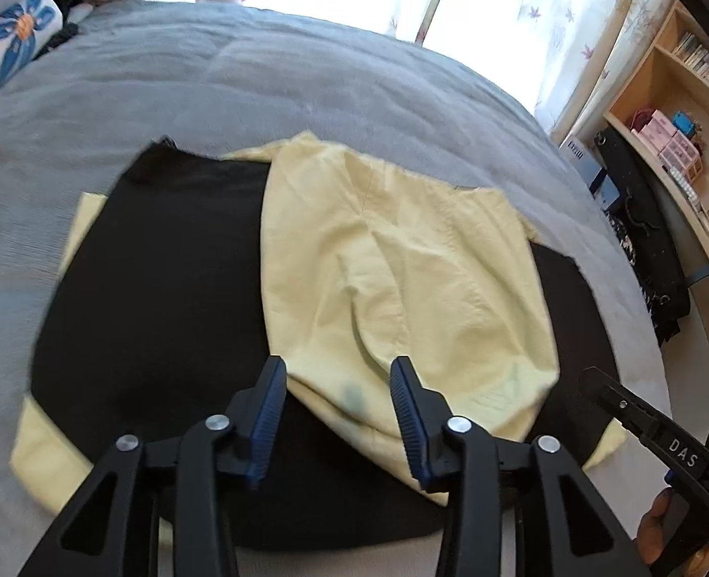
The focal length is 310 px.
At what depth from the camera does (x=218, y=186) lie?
8.67 inches

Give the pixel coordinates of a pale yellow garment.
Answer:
(400, 288)

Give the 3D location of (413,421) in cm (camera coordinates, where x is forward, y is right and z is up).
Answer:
(8.0, 1.7, -3.7)

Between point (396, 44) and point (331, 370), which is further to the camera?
point (396, 44)

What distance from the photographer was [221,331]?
16.0 cm

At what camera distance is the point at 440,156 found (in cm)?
39.9

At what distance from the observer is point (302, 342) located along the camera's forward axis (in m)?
0.16

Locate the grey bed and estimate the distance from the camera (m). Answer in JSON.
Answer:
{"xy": [284, 80], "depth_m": 0.368}

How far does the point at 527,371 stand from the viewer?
19.5 centimetres

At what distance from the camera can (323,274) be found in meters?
0.18

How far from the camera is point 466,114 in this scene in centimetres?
54.4

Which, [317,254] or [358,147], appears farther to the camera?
[358,147]

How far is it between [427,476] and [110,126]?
405 mm

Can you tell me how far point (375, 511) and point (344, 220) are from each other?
0.18m

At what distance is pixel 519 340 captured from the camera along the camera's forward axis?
0.21 meters

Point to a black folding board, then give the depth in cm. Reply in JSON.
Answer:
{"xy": [159, 288], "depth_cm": 15.7}

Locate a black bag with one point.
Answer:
[638, 227]

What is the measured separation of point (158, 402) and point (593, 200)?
0.98 metres

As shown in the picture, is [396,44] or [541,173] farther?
[396,44]

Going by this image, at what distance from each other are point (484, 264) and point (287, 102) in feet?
1.01

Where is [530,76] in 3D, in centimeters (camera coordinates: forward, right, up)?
(86.8, 72.2, 83.8)
